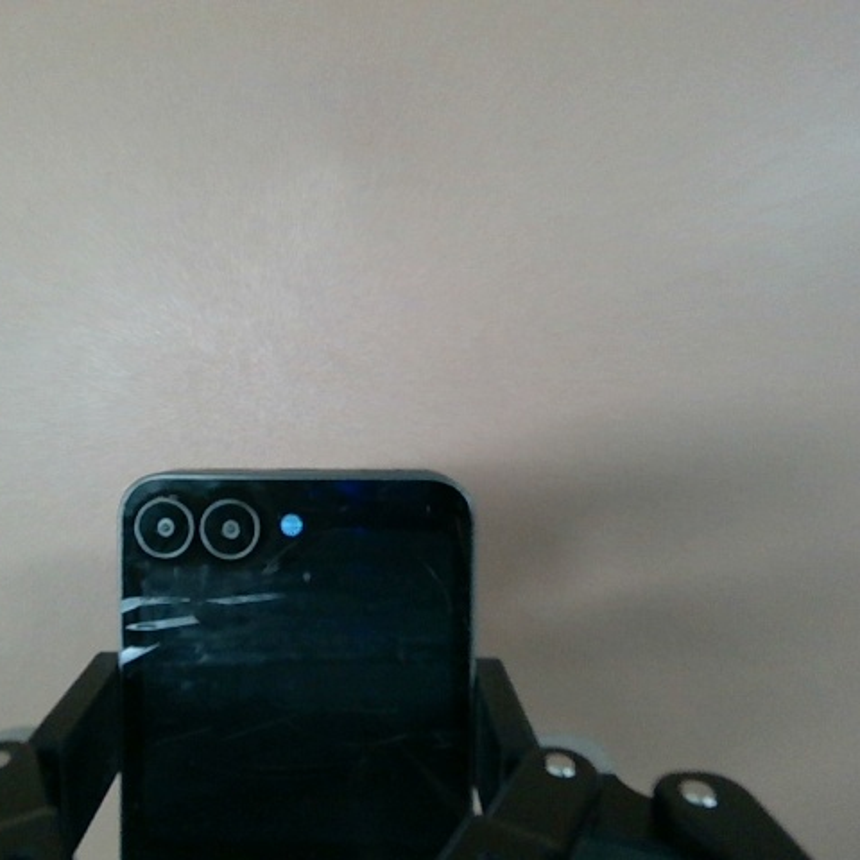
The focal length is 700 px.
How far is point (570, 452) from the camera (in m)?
0.241
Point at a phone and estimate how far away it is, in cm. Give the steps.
Pixel: (296, 658)
Edge pixels: (120, 665), (472, 665)
Size in the image = 472 - 120 = 352 px
Real size: about 7.3 cm
Depth = focal length * real size / size in the image = 700 * 7.3 / 352 = 14.5 cm
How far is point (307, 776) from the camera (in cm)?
14.3
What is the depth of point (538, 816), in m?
0.097
